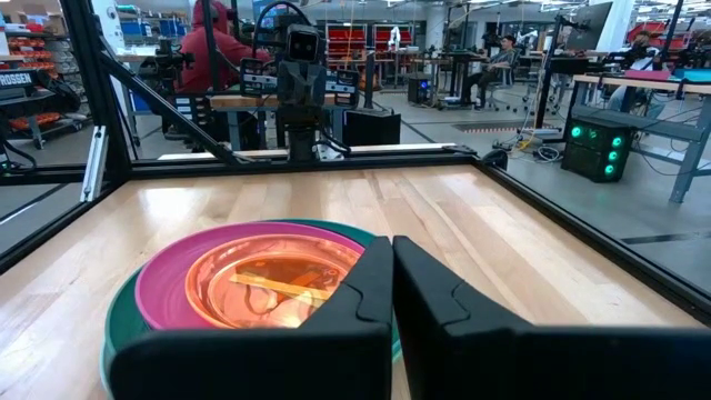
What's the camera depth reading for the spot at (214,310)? About 24.9 centimeters.
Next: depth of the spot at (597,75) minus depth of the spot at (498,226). Close to 269.9 centimeters.
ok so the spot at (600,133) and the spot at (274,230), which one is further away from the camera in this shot That would be the spot at (600,133).
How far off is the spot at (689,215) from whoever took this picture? Roughly 251.6 centimeters.
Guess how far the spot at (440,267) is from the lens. The camera is 8.3 centimeters from the spot at (440,267).
